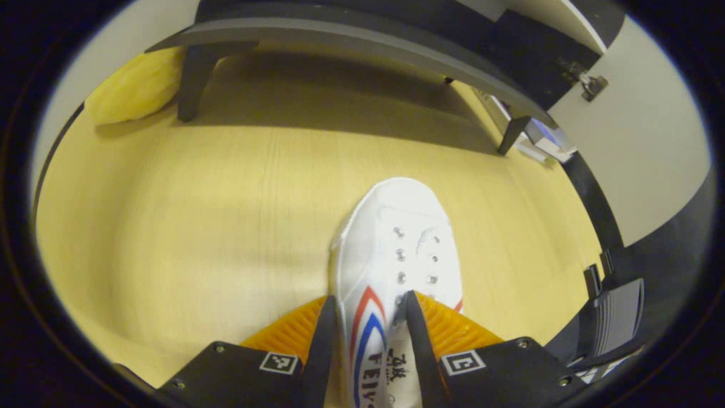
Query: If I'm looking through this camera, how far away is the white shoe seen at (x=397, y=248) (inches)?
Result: about 6.2 inches
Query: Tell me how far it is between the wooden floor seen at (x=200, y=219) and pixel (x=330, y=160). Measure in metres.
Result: about 0.137 metres
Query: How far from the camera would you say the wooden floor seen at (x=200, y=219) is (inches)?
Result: about 6.0 inches
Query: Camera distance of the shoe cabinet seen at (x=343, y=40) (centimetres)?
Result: about 13.3 centimetres
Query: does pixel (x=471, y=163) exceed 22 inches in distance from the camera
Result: no
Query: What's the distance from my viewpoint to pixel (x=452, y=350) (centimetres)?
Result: about 7.7 centimetres
